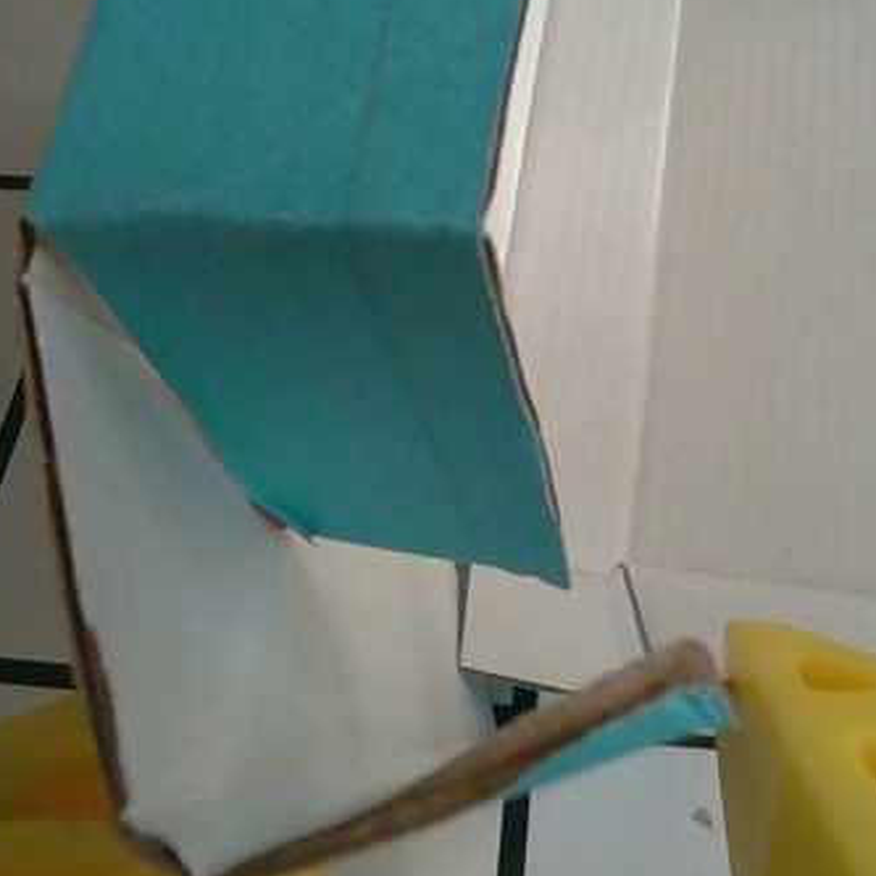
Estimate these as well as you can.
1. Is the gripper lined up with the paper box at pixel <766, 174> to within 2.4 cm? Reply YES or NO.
NO
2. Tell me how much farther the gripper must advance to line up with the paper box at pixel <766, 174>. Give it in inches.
roughly 6 in
